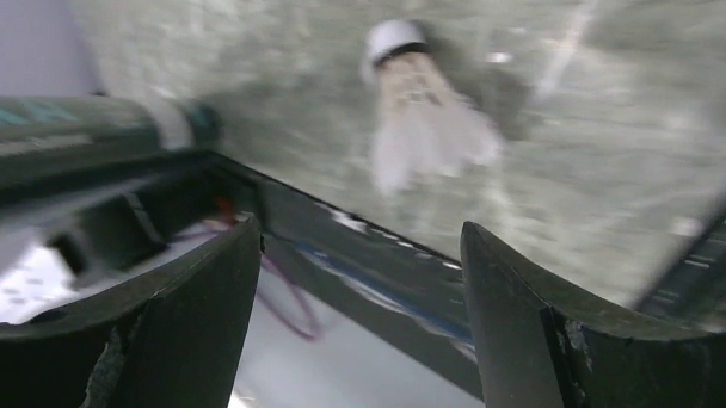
[request] After a horizontal mirror of the image, is the white shuttlecock located at 432,133 found to the left or right of the dark cylindrical tube located at 40,138?
Options: right | left
[reply] left
[request] To put the white shuttlecock located at 432,133 on the opposite side of the dark cylindrical tube located at 40,138 in the camera's view, should it be moved right or left?
Options: right | left
[reply] left
